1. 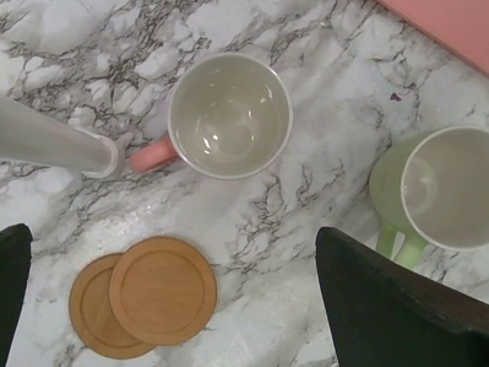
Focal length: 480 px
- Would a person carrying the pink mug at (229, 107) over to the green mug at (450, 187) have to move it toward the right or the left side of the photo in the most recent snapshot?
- right
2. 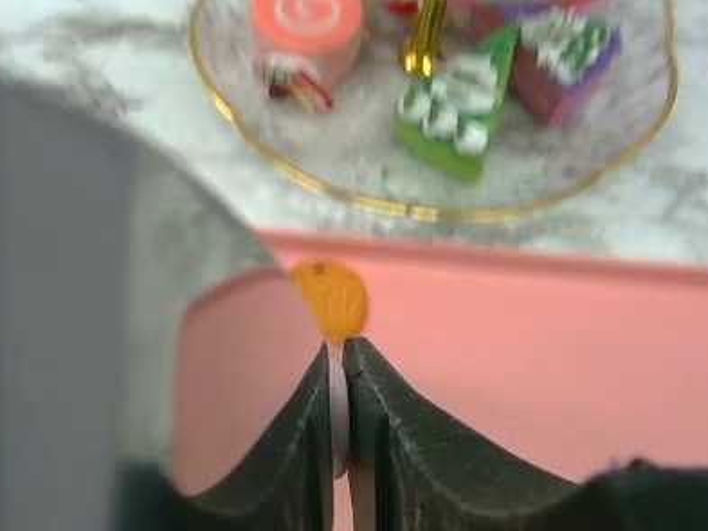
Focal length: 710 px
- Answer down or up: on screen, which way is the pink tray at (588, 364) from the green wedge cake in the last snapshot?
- down
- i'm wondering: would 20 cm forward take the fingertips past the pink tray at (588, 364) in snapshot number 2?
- yes
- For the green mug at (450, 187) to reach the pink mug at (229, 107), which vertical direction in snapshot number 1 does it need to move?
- up
